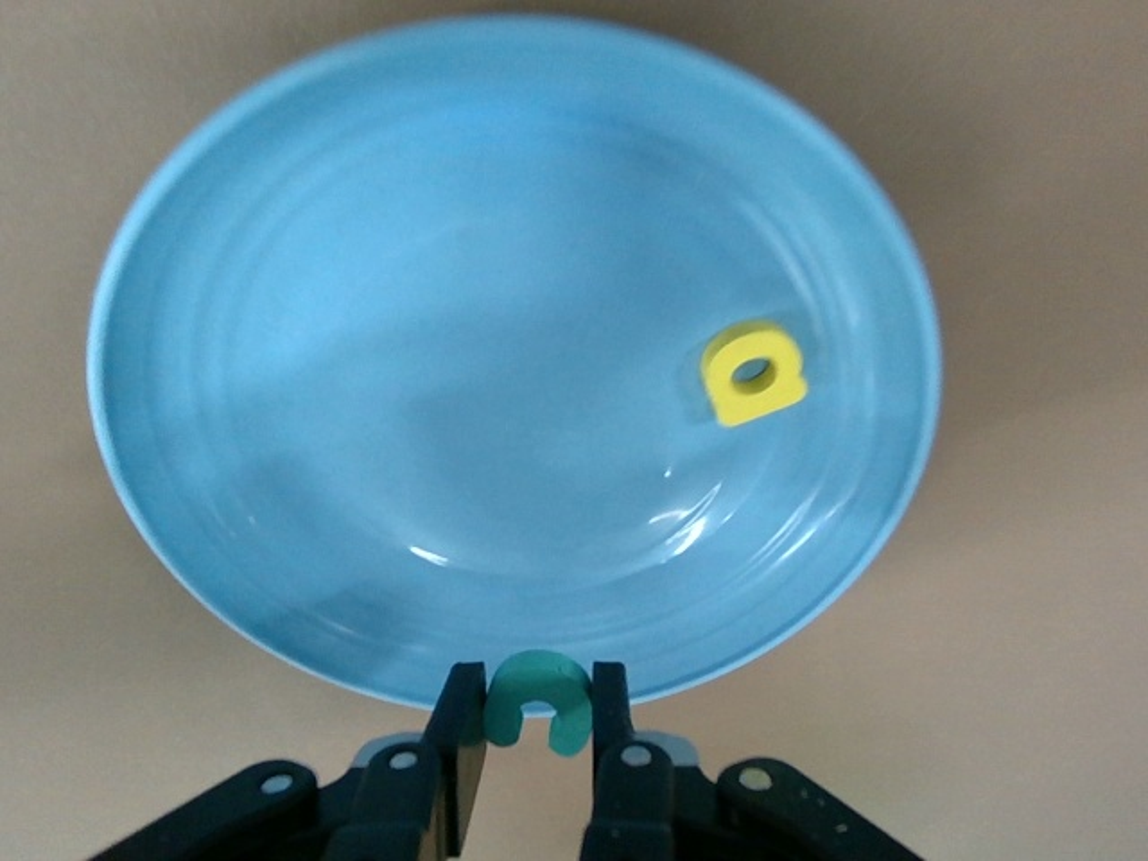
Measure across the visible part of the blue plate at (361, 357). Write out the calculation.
True size ≈ 18.2 cm
Opposite edges: (88, 372), (938, 351)
Size in pixels = √((938 − 88)² + (372 − 351)²) = 850 px
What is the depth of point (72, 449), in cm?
18.4
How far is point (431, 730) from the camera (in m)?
0.129
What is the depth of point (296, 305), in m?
0.158
